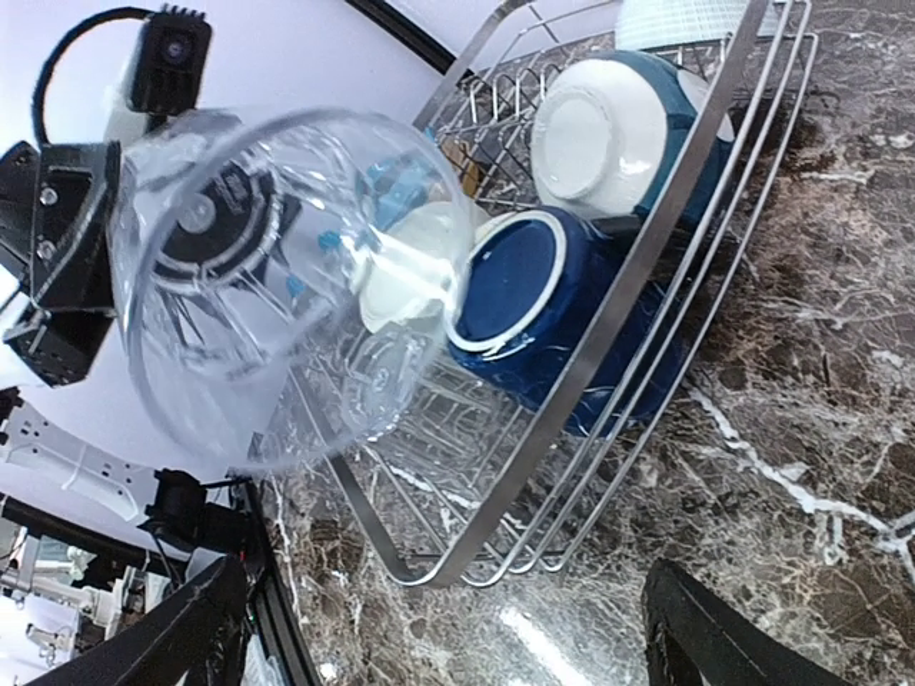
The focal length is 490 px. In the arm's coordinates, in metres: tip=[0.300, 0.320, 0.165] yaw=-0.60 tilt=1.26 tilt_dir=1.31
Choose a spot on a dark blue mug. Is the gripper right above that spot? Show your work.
Dark blue mug: pixel (545, 267)
Going straight down, the gripper lands at: (699, 607)
Error right in the image: about 0.009 m (as if seen from straight overhead; perspective puts the point's pixel left of the landing spot)
Error up in the image: about 0.123 m
Image right, in the arm's axes = (cos(yaw), sin(yaw)) = (cos(-0.60), sin(-0.60)) = (0.825, -0.565)
Image up, in the arm's axes = (-sin(yaw), cos(yaw)) = (0.565, 0.825)
Move = error right * image right + error up * image up = 0.009 * (0.825, -0.565) + 0.123 * (0.565, 0.825) = (0.077, 0.096) m
Goal = tip + move = (0.300, 0.320) + (0.077, 0.096) = (0.377, 0.416) m
Distance to move = sqrt(0.077^2 + 0.096^2) = 0.123 m
Lined up (within 0.02 m)? 0.123 >= 0.02, so no
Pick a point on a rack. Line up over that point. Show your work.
Rack: pixel (431, 479)
Going straight down, the gripper lands at: (699, 607)
Error right in the image: about -0.183 m
Error up in the image: about 0.126 m
Image right, in the arm's axes = (cos(yaw), sin(yaw)) = (cos(-0.60), sin(-0.60)) = (0.825, -0.565)
Image up, in the arm's axes = (-sin(yaw), cos(yaw)) = (0.565, 0.825)
Move = error right * image right + error up * image up = -0.183 * (0.825, -0.565) + 0.126 * (0.565, 0.825) = (-0.080, 0.207) m
Goal = tip + move = (0.300, 0.320) + (-0.080, 0.207) = (0.220, 0.527) m
Distance to move = sqrt((-0.080)^2 + 0.207^2) = 0.222 m
Already lined up (within 0.02 m)? 0.222 >= 0.02, so no
